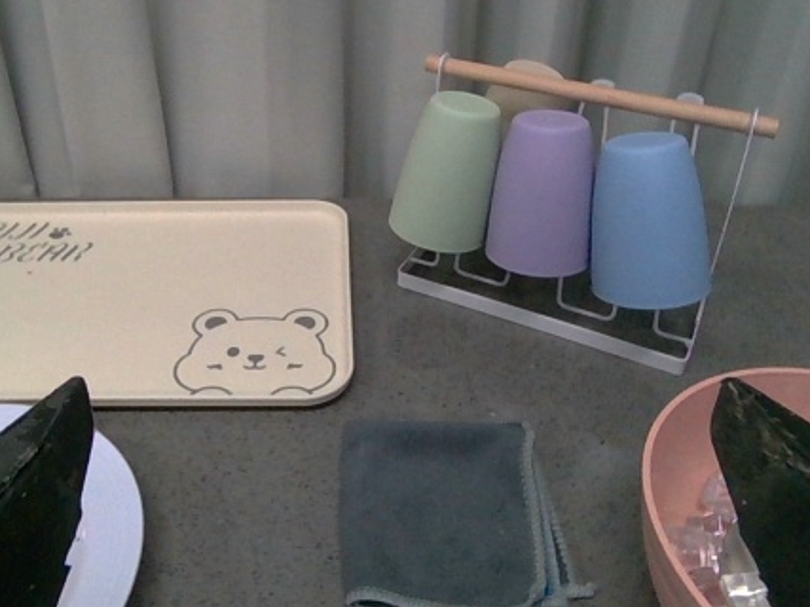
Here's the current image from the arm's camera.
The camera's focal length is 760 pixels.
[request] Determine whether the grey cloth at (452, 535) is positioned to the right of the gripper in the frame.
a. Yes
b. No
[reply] a
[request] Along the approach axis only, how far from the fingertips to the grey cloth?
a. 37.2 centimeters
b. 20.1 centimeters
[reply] b
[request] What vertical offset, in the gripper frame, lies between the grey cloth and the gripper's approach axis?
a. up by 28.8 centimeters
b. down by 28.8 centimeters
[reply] b
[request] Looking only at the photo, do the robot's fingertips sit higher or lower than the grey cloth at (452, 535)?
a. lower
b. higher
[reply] b
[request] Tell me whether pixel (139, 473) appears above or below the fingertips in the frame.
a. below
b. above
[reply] a
